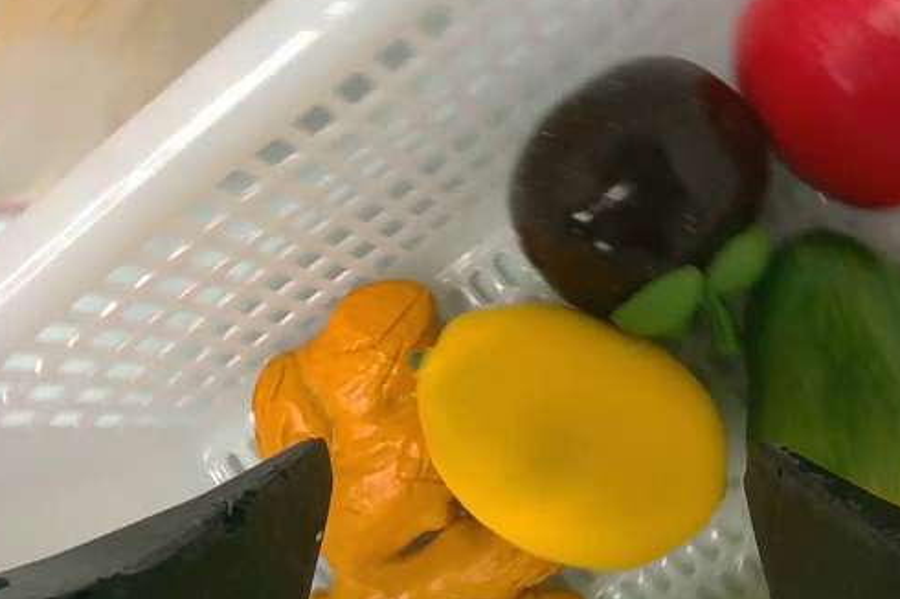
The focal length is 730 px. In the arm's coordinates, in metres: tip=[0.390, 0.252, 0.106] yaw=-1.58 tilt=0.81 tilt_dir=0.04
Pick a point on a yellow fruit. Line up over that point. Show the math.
Yellow fruit: pixel (568, 434)
Where the gripper would land: (543, 440)
Offset right in the image ≈ 0.005 m
Offset up in the image ≈ 0.002 m
Image right, in the arm's axes = (cos(yaw), sin(yaw)) = (cos(-1.58), sin(-1.58)) = (-0.009, -1.000)
Image up, in the arm's axes = (-sin(yaw), cos(yaw)) = (1.000, -0.009)
Move = offset right * image right + offset up * image up = 0.005 * (-0.009, -1.000) + 0.002 * (1.000, -0.009) = (0.002, -0.005) m
New position = tip + move = (0.390, 0.252) + (0.002, -0.005) = (0.392, 0.247) m
Distance to move = sqrt(0.002^2 + (-0.005)^2) = 0.005 m
Lined up before the move (within 0.02 m)? 0.005 < 0.02, so yes
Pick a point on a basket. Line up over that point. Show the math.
Basket: pixel (223, 131)
Where the gripper would land: (543, 440)
Offset right in the image ≈ -0.060 m
Offset up in the image ≈ 0.063 m
Image right, in the arm's axes = (cos(yaw), sin(yaw)) = (cos(-1.58), sin(-1.58)) = (-0.009, -1.000)
Image up, in the arm's axes = (-sin(yaw), cos(yaw)) = (1.000, -0.009)
Move = offset right * image right + offset up * image up = -0.060 * (-0.009, -1.000) + 0.063 * (1.000, -0.009) = (0.064, 0.059) m
New position = tip + move = (0.390, 0.252) + (0.064, 0.059) = (0.454, 0.311) m
Distance to move = sqrt(0.064^2 + 0.059^2) = 0.087 m
Lined up before the move (within 0.02 m)? 0.087 >= 0.02, so no
